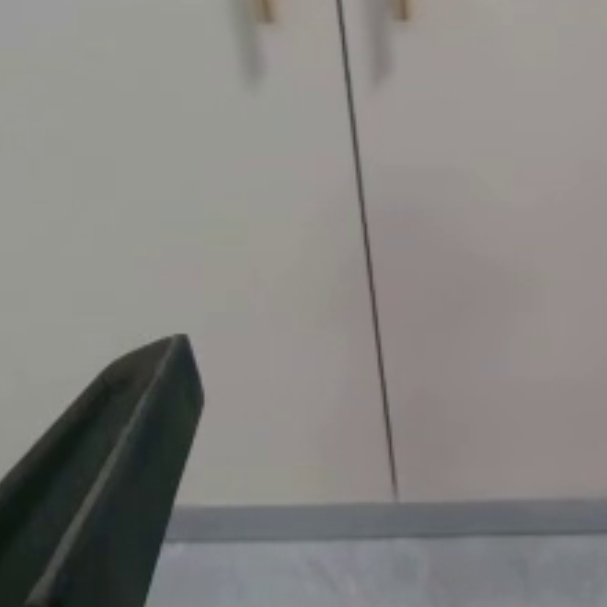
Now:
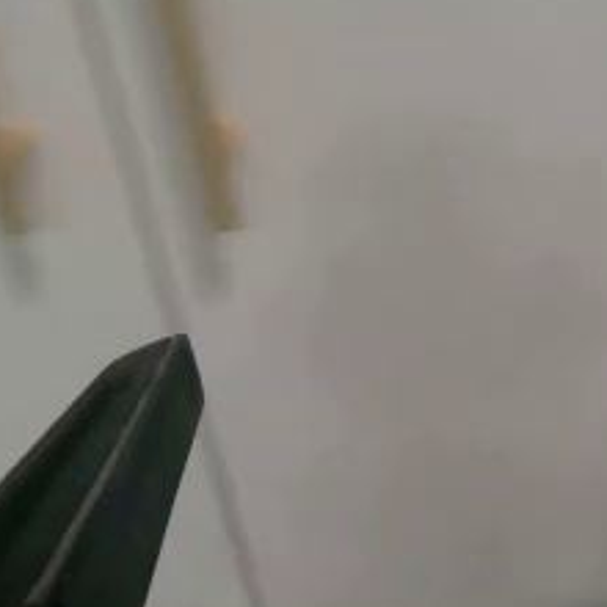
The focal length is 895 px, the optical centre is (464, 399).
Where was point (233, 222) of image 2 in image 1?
[406, 13]
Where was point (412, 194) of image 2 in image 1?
[521, 8]
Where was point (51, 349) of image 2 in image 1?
[277, 120]
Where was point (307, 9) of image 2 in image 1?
out of view
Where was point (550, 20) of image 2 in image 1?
out of view
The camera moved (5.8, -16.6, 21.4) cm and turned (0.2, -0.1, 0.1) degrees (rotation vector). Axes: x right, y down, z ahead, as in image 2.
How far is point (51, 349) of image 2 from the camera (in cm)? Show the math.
Same point in image 1: (277, 120)
Lens distortion: small
With the camera's turn undone = (277, 120) rotated by (-0.2, 0.1, -0.1) degrees = (278, 124)
Shift in x = 278 - 51 = 227 px
Pixels from centre = 278 - 464 = -186 px
Depth = (focal length × move right - pixels from centre × move ahead) / shift = (895 × 5.8 - (-186) × 21.4) / 227 = (5191 - (-3980.4)) / 227 = 9171.4 / 227 = 40.4 cm
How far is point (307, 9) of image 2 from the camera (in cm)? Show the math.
Same point in image 1: out of view, so can't triangulate
Depth by eye ≈ 30.5 cm
